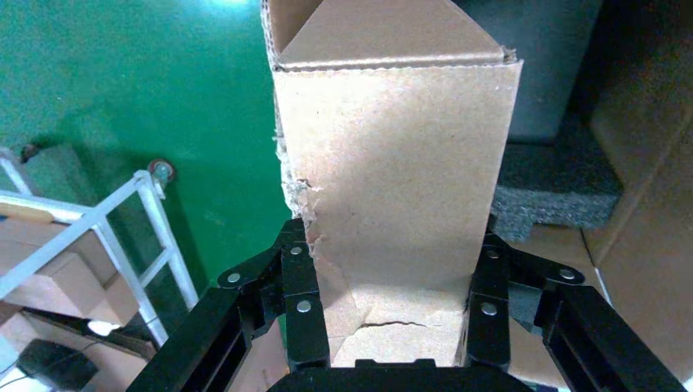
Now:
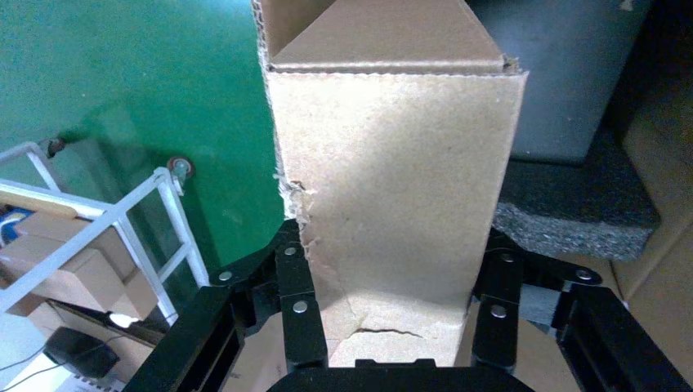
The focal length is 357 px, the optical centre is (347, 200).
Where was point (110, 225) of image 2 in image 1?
[89, 229]
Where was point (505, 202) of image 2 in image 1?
hidden
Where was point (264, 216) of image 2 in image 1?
[247, 218]
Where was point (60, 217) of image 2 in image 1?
[35, 222]
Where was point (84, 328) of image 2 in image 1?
[60, 339]
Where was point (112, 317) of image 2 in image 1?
[90, 325]
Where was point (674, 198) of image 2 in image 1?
[634, 166]
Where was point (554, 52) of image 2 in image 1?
[524, 36]
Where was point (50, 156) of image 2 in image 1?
[23, 161]
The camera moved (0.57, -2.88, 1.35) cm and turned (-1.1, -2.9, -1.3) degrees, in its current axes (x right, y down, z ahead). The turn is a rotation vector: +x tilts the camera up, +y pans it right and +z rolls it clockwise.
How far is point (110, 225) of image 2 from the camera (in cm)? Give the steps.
In image 1: (89, 229)
Lens distortion: small
Corrected for the turn = (89, 229) rotated by (1.1, 2.9, 1.3) degrees = (115, 216)
Parallax in y = 216 - 225 = -9 px, too small to triangulate
Estimated depth ≈ 111.5 cm
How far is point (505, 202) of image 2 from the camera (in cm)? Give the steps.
In image 1: hidden, so can't triangulate
Estimated depth ≈ 34.7 cm
